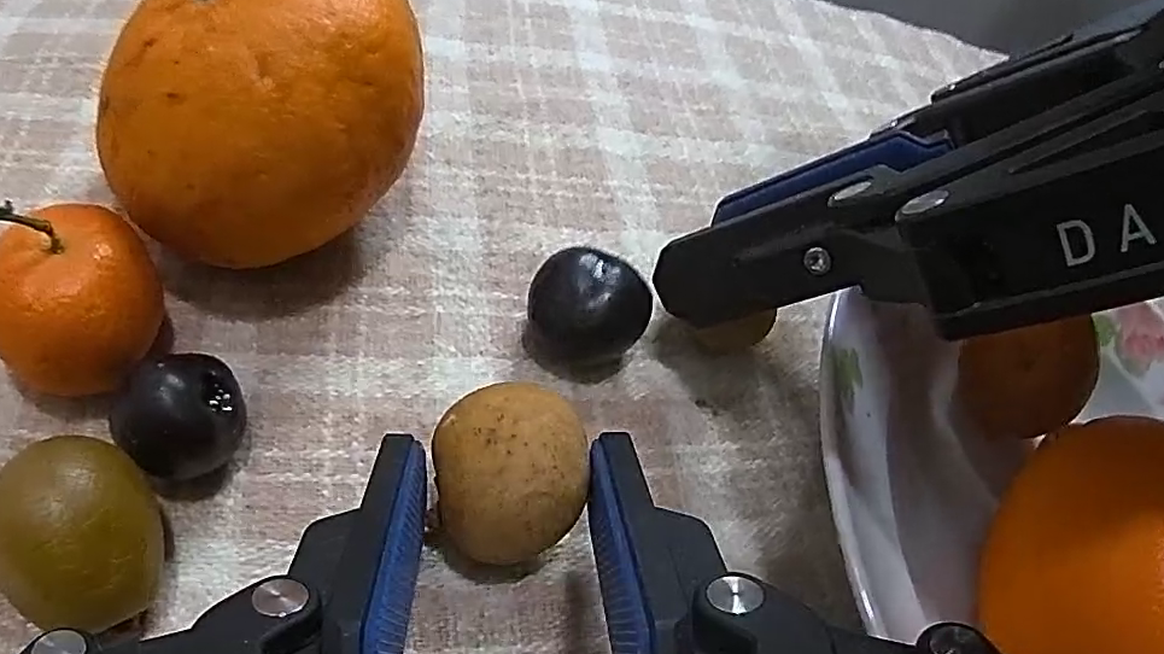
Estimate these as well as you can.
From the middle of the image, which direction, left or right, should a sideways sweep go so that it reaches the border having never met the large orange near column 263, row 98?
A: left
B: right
B

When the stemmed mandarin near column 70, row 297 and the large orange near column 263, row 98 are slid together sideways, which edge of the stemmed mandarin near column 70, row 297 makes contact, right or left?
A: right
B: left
A

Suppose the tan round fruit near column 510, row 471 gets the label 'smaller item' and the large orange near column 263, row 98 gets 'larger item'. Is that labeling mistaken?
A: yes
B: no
B

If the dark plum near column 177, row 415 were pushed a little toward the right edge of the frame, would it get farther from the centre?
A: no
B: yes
A

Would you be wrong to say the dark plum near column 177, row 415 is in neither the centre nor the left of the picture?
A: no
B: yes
B

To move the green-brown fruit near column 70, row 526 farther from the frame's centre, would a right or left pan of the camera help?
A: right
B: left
A

